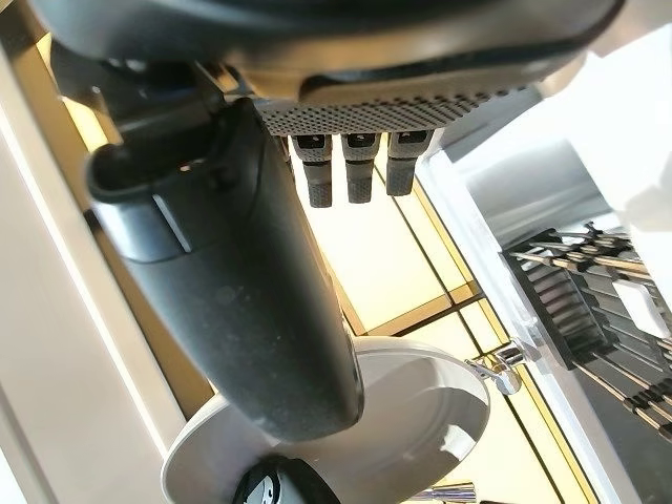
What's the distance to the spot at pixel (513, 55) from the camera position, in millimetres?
48 mm
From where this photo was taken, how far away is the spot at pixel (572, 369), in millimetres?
530 mm
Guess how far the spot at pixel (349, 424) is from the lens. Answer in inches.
4 in
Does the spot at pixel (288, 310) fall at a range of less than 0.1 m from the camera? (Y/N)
Y
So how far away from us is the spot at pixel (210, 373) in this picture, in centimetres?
7 cm
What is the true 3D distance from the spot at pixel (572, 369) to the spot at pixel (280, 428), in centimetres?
62 cm
